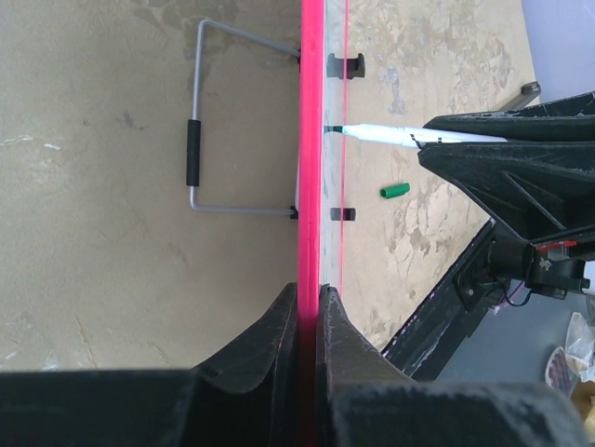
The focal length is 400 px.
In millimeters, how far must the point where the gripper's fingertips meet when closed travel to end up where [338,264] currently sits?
296

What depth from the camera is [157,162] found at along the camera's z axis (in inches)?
12.71

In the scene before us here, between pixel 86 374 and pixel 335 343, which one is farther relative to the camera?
pixel 335 343

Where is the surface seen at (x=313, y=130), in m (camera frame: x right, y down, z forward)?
(0.005, -0.026, 0.112)

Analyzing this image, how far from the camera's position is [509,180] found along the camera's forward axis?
17.6 centimetres

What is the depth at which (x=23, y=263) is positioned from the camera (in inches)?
11.06

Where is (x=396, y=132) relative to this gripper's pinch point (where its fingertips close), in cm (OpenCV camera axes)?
(4.2, -6.9, 3.8)

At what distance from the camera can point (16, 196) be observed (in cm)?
27.5

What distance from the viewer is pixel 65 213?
0.957 ft

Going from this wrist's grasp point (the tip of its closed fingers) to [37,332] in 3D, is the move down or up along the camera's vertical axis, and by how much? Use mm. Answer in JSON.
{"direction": "down", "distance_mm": 50}

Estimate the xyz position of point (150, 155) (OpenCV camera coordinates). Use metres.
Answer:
(-0.113, -0.052, 0.319)

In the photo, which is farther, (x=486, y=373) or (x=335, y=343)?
(x=486, y=373)

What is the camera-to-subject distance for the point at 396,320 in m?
0.508

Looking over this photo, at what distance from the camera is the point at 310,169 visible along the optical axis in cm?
11.3

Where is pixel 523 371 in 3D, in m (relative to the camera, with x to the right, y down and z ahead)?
(0.436, 0.284, 0.726)

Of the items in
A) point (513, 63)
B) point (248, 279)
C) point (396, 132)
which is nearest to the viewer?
point (396, 132)

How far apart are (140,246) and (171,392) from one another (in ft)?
1.012

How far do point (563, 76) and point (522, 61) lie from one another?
8.8cm

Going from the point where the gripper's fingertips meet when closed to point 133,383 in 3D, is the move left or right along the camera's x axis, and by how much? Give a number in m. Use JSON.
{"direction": "left", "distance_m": 0.019}

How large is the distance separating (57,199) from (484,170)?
0.275 meters

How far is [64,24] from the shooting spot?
28.1 cm

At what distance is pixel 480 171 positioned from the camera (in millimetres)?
180

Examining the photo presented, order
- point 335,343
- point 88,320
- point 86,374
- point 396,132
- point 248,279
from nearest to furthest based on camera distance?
point 86,374 < point 335,343 < point 396,132 < point 88,320 < point 248,279

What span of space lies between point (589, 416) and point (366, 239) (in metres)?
1.267

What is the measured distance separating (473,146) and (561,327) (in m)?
0.851

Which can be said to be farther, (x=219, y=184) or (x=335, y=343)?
(x=219, y=184)

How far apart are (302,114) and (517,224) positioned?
143 mm
